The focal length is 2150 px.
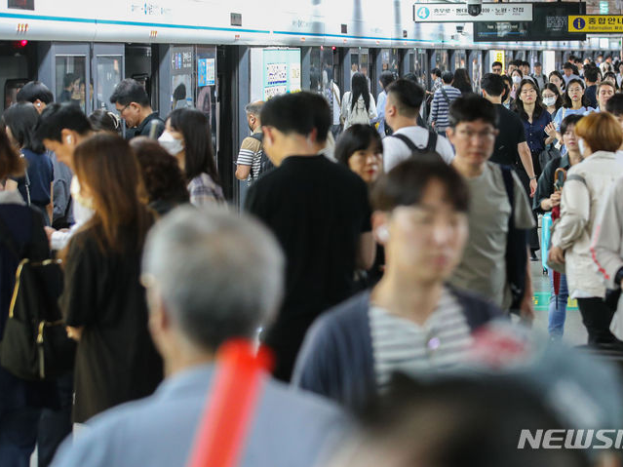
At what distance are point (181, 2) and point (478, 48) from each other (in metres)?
30.3

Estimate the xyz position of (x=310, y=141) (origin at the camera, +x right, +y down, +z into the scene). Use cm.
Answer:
(0, -31, 716)

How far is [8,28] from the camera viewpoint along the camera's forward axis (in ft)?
46.1

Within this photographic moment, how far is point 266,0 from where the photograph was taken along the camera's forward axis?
23766 mm

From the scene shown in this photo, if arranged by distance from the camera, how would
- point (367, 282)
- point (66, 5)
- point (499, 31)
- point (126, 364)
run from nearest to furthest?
point (126, 364)
point (367, 282)
point (66, 5)
point (499, 31)

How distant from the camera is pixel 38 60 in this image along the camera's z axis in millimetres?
15220

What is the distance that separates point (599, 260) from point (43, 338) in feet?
7.02

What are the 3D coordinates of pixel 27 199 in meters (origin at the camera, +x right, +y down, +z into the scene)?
(-1.58, -0.19, 11.97)

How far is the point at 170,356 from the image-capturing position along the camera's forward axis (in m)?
3.05

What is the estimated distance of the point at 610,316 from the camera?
918 centimetres

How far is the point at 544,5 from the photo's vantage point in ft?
122

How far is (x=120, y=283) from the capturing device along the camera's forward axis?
21.0 feet

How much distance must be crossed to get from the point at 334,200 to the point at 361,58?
83.6ft

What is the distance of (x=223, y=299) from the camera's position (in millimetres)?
2912

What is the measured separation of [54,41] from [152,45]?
3.79 metres

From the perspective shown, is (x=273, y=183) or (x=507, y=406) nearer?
(x=507, y=406)

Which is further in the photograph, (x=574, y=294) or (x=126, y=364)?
(x=574, y=294)

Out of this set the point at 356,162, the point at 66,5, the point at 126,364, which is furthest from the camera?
the point at 66,5

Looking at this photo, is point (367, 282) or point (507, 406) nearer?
point (507, 406)

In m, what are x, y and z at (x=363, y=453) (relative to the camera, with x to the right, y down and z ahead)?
(0.03, 0.14, 1.39)

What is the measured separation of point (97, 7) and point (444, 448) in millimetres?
15182

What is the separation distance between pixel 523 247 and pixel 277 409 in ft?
16.2

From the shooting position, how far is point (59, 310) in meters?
7.24
